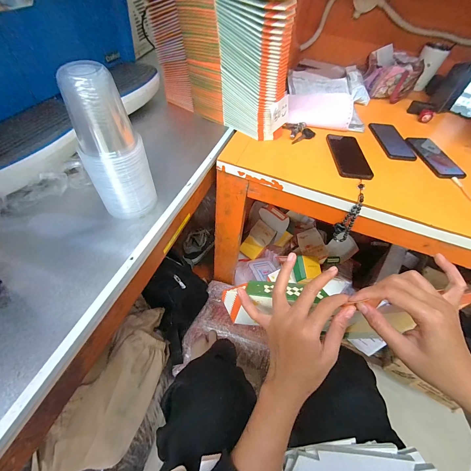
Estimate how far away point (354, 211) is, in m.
0.516
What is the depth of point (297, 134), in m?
0.624
